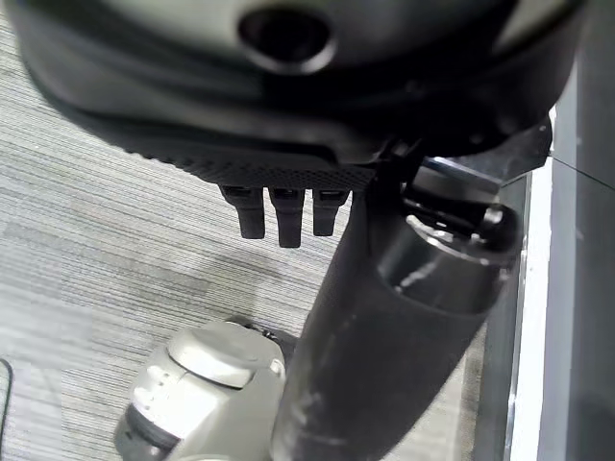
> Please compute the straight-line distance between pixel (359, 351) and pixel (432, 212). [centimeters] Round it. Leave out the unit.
4
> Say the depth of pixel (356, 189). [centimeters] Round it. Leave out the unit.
8
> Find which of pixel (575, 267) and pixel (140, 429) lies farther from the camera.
pixel (575, 267)
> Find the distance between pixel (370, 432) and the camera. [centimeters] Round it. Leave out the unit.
8
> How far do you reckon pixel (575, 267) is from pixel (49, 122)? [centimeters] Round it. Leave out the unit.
89
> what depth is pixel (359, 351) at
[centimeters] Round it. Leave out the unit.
7
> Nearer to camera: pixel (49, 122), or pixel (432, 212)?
pixel (432, 212)
